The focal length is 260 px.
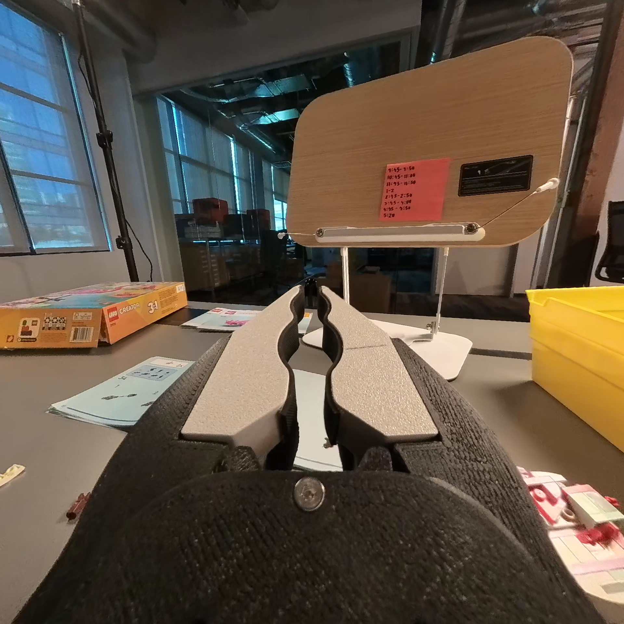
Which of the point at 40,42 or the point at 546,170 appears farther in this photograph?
the point at 40,42

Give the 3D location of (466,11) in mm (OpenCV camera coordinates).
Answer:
(1385, -2698, 2350)

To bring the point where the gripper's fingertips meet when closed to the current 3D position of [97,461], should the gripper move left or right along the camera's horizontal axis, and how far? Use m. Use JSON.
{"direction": "left", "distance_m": 0.161}

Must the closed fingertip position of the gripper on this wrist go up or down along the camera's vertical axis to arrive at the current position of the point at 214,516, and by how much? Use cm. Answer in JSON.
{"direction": "down", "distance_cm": 5.0}

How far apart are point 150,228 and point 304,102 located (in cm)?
281.8

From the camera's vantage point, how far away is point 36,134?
2422 mm

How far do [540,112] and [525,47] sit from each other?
80 mm

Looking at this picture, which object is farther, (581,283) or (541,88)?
(581,283)

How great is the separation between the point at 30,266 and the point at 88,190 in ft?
3.438

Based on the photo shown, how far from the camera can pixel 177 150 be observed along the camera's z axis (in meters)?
3.957

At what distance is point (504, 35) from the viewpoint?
249.8 cm

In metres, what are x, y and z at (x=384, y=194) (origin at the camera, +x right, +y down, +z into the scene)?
(0.100, -0.162, 0.359)

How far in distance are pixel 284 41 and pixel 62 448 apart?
10.846 feet

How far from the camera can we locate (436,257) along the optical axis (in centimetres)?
366.6

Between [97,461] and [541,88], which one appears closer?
[97,461]

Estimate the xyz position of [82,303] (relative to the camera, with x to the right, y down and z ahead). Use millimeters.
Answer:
(-365, -14, 416)

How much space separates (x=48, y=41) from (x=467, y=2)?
12.713 feet

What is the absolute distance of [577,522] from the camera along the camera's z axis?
0.415ft

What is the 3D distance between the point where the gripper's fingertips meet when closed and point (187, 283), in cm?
407.1

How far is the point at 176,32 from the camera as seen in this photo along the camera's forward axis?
8.419ft

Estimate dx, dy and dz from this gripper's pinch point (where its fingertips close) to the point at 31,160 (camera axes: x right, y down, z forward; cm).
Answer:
(-257.5, -137.5, 224.9)

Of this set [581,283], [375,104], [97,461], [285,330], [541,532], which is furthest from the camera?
[581,283]

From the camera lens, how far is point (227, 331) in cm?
46.2

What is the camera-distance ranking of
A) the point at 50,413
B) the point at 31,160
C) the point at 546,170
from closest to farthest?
1. the point at 50,413
2. the point at 546,170
3. the point at 31,160

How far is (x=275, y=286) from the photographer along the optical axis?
427.1 cm

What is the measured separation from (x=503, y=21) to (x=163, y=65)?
3.247 m

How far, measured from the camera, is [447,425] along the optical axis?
0.066 metres
